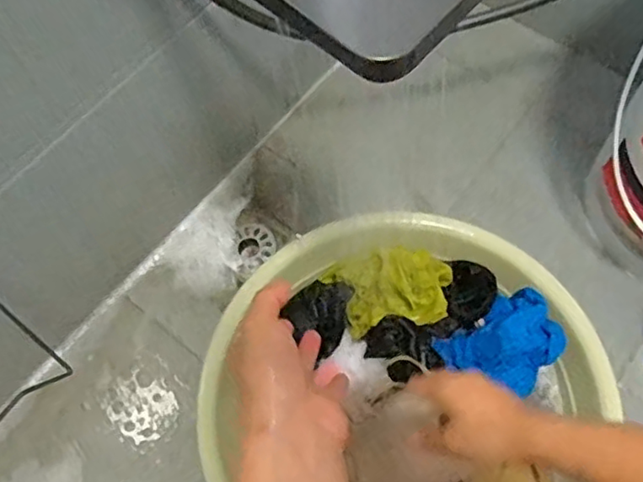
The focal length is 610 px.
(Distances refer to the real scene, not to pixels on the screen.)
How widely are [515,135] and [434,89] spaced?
0.135 m

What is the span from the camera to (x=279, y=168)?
34.44 inches

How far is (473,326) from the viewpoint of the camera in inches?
26.83

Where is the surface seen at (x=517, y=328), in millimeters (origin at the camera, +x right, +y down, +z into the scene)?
(199, 89, 625)

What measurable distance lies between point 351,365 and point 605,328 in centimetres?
35.4

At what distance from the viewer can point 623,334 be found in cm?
78.1

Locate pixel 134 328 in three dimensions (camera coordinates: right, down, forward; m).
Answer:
(-0.240, 0.112, 0.782)

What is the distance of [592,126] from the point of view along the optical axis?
870 mm

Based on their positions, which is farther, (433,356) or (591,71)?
(591,71)

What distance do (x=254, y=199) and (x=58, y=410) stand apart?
0.370 metres

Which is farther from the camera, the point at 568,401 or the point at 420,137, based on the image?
the point at 420,137

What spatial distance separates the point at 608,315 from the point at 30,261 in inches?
27.33

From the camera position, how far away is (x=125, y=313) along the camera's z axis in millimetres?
789

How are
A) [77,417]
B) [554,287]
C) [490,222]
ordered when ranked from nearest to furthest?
[554,287] < [77,417] < [490,222]

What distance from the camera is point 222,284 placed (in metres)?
0.811

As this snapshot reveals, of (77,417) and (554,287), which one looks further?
(77,417)

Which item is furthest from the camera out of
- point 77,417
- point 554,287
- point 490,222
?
point 490,222

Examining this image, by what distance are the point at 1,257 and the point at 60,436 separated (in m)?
0.260

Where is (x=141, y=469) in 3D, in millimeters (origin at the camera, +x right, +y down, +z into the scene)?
(-212, 270, 719)

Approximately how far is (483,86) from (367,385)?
50.0 centimetres

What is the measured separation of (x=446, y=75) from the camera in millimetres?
920

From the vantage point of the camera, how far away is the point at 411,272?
2.152 ft

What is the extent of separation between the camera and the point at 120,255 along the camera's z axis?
29.37 inches
